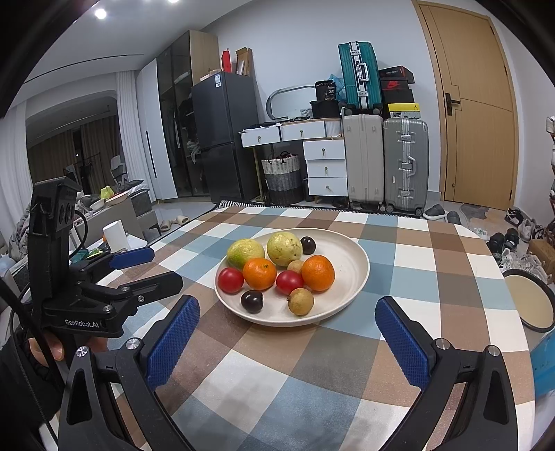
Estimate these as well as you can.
Query: Of the surface at (178, 132) and the surface at (182, 187), which sits deeper in the scene?
Result: The surface at (182, 187).
Query: What's the distance from my viewpoint to the surface at (343, 338)?
Result: 0.20 meters.
Query: Depth-wise, which is further back, the surface at (453, 152) or the surface at (189, 274)?
Result: The surface at (453, 152).
